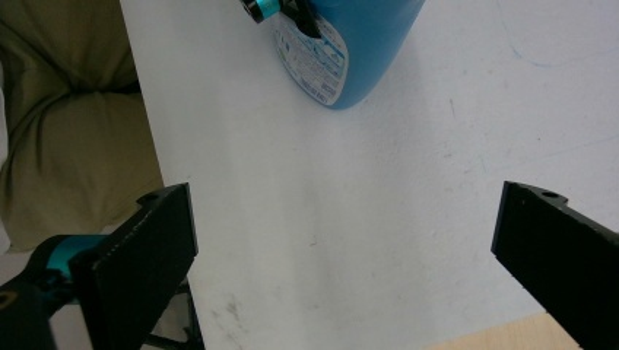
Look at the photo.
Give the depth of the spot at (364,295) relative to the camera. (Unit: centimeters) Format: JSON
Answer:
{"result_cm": 24.7}
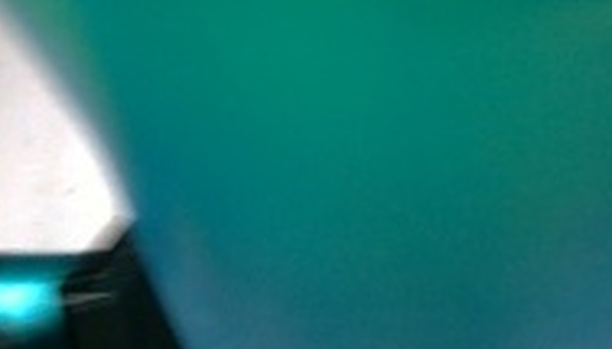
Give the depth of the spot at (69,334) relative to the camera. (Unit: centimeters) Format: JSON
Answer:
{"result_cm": 7.0}
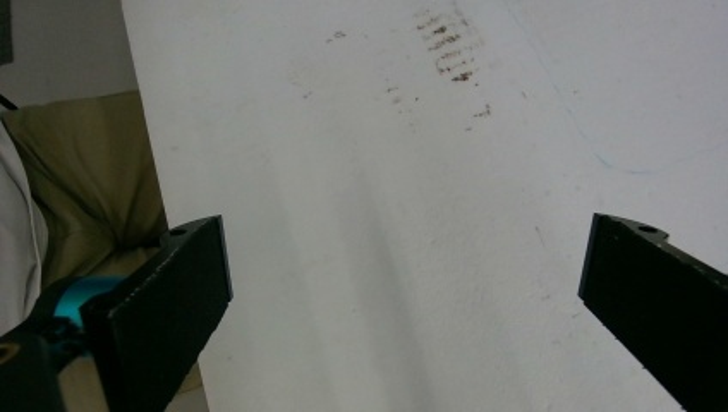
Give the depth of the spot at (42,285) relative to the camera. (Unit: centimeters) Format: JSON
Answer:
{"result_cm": 34.4}
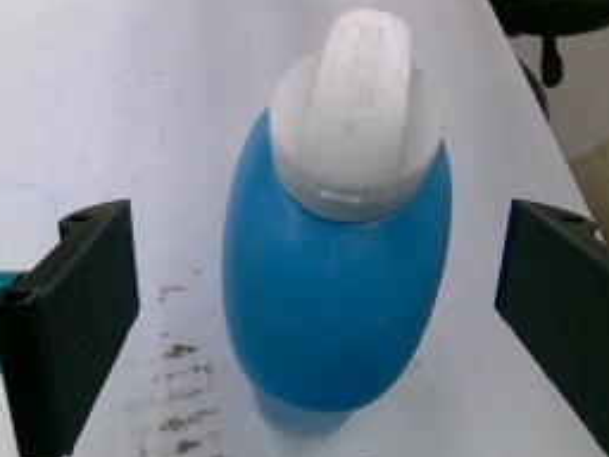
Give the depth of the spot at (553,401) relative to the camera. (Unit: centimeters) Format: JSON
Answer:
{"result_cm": 25.9}
